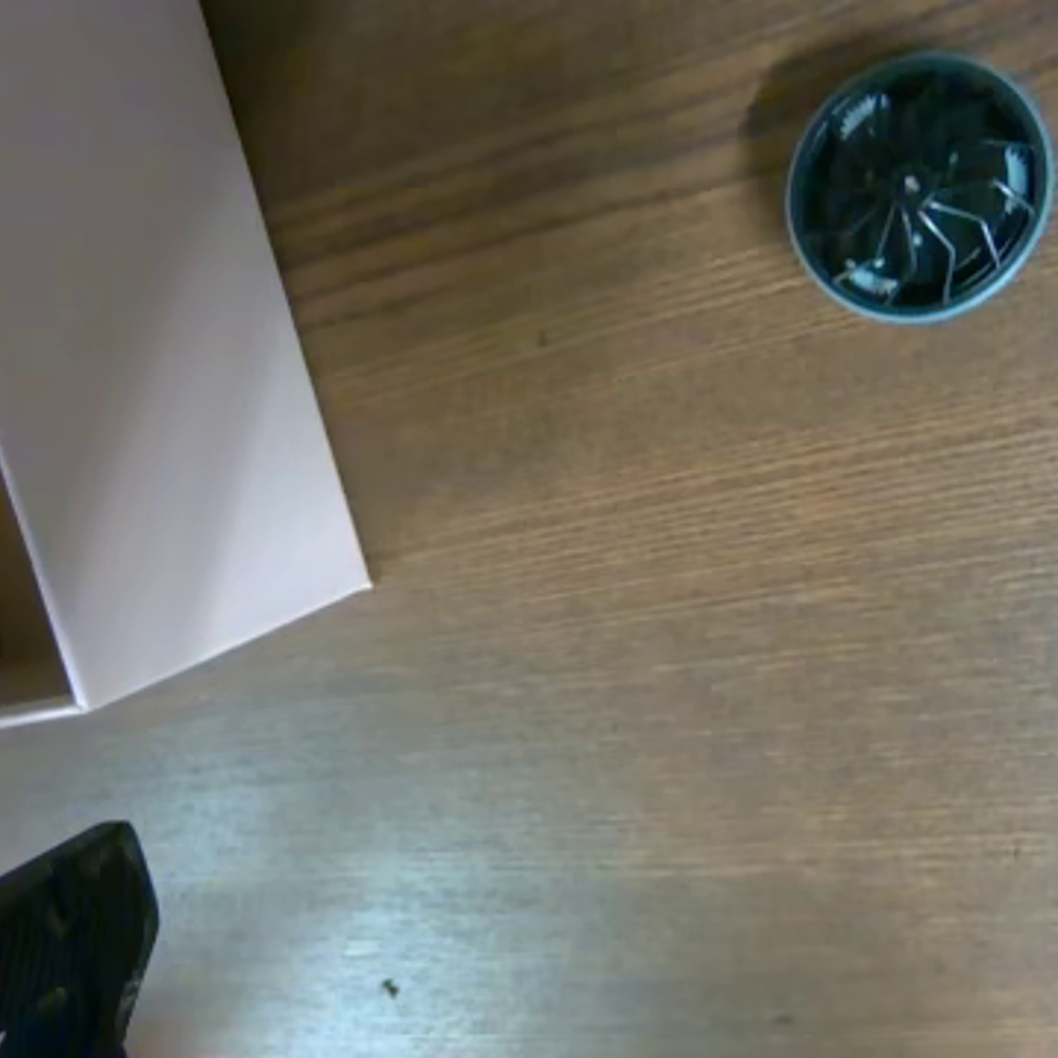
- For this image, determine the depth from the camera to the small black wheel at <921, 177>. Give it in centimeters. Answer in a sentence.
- The depth of the small black wheel at <921, 177> is 18.9 centimeters.
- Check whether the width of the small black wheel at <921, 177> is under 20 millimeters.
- Nope.
